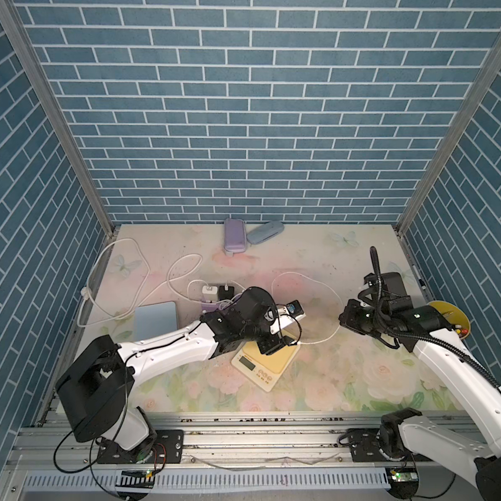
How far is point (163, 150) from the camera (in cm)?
101.0
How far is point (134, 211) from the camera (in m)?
1.213
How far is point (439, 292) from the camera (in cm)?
105.2
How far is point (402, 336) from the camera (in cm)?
55.3
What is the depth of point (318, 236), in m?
1.217
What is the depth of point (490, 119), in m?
0.831
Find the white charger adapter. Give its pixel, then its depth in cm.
(211, 293), 94.0 cm
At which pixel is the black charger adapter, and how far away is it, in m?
(224, 294), 0.950 m
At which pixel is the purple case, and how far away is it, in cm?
(235, 236), 117.6 cm
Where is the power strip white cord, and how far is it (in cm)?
(141, 297), 101.7 cm
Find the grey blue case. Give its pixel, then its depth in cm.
(269, 230), 119.8 cm
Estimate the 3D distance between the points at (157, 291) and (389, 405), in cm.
76.7
